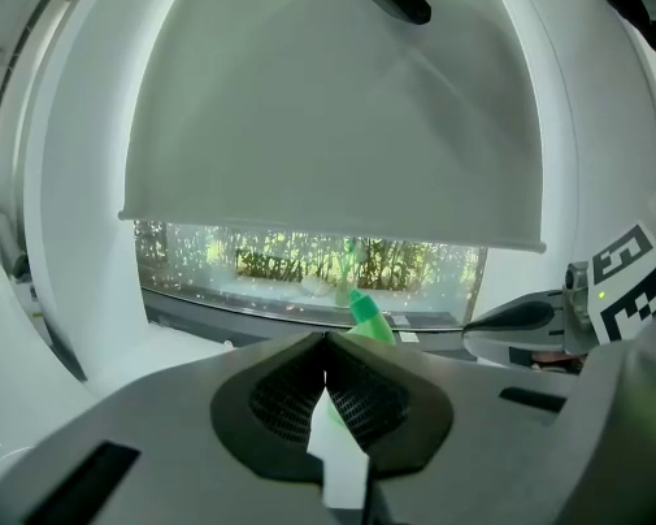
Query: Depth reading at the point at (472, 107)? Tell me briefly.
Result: Roughly 8.0 inches from the viewpoint.
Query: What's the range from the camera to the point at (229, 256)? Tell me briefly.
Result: Somewhere near 23.9 inches.
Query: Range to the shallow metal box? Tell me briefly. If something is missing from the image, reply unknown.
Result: unknown
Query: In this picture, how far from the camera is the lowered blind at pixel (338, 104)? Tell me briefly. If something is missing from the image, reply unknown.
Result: Roughly 8.9 inches from the viewpoint.
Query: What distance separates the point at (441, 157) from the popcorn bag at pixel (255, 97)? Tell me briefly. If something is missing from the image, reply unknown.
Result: unknown
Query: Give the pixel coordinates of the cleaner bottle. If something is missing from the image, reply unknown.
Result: (366, 313)
